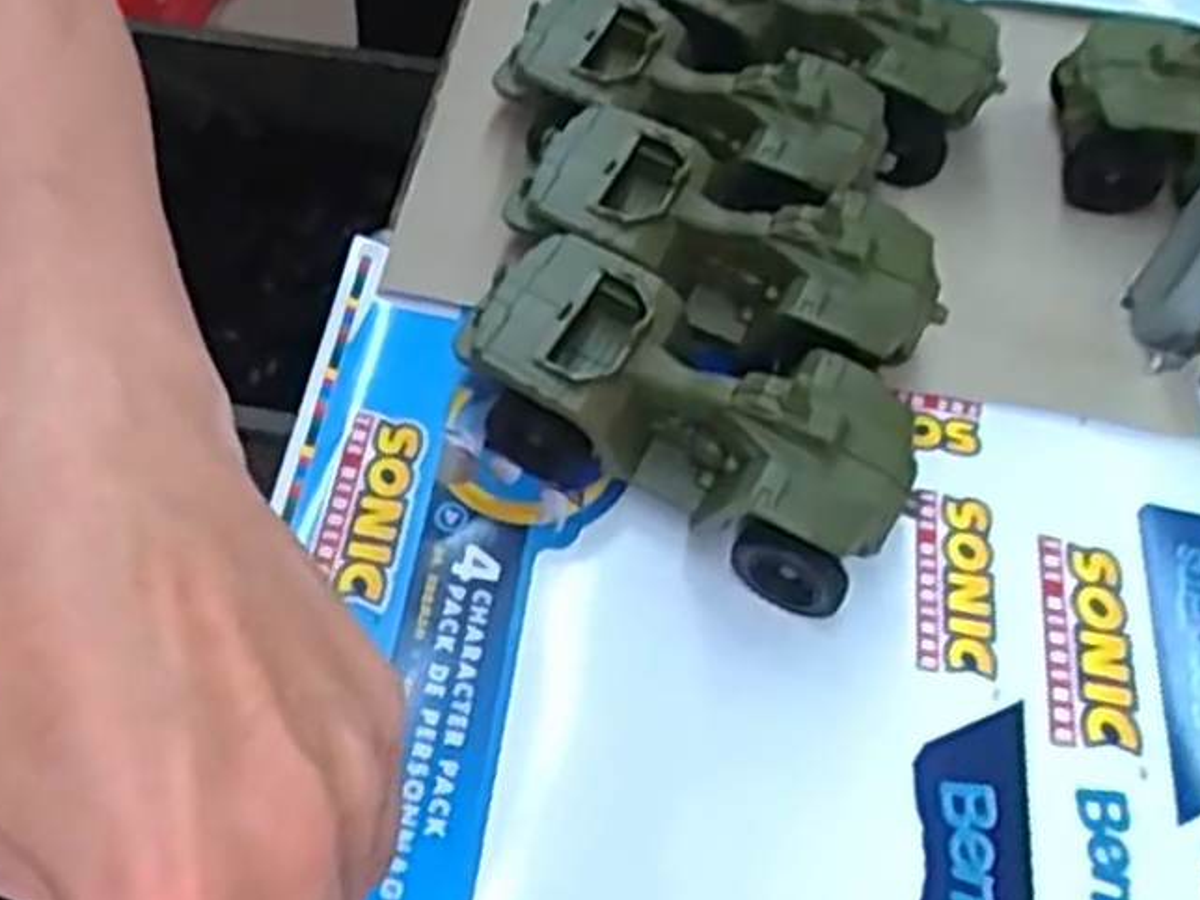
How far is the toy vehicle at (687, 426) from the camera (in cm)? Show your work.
Edges: (485, 297), (894, 524)
Actual size ≈ 19.1 cm
Size in pixels = sqrt((894 - 485)^2 + (524 - 297)^2) = 468 px
Focal length ≈ 1320 px
Depth = focal length * actual size / size in pixels = 1320 * 19.1 / 468 = 53.9 cm
